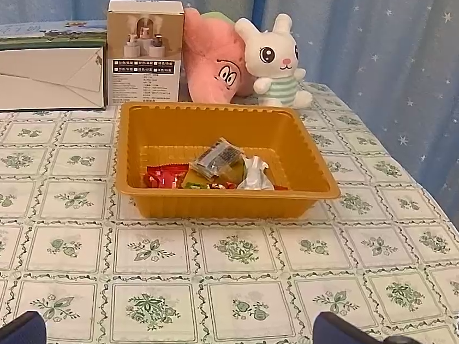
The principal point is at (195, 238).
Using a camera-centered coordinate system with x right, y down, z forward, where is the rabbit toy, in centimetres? 17.0, -27.4, 67.7
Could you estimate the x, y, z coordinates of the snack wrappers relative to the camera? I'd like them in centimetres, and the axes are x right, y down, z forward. 4.8, -6.0, 55.0
